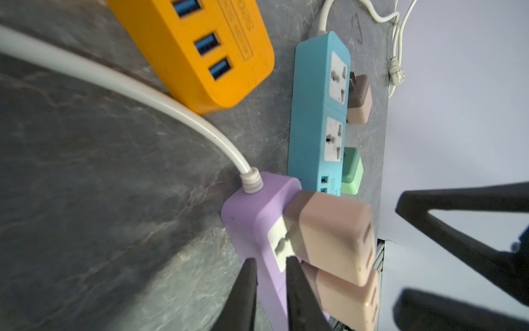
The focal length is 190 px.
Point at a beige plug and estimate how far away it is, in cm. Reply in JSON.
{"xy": [329, 222], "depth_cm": 9.7}
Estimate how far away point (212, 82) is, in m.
0.08
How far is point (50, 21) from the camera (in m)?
0.06
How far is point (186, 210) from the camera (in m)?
0.10
